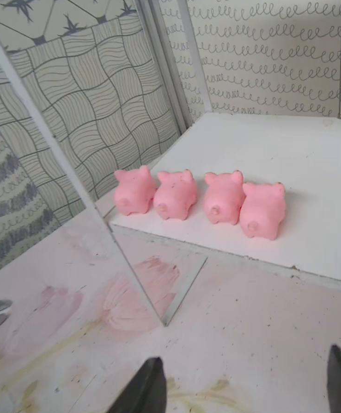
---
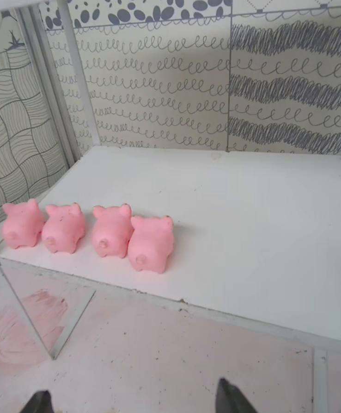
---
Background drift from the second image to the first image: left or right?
right

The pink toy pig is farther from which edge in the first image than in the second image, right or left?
left

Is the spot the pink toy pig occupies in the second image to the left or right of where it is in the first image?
left

